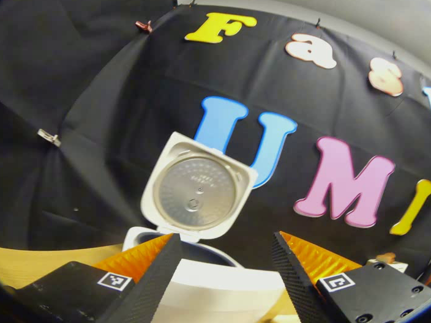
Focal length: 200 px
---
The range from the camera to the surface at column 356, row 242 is 21 in.
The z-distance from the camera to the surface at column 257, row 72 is 26 in.
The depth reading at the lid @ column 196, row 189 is 18 in.
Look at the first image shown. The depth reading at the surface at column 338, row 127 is 22 in.
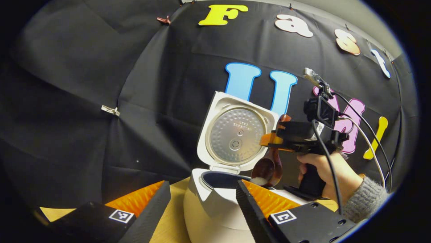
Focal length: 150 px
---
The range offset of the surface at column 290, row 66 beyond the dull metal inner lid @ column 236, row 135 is 4 in.
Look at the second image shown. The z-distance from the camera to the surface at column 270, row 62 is 22 in.
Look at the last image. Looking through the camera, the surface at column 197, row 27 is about 27 in away.
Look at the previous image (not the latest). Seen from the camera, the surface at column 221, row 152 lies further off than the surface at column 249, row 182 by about 5 in.
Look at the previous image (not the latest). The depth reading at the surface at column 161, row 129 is 26 in.
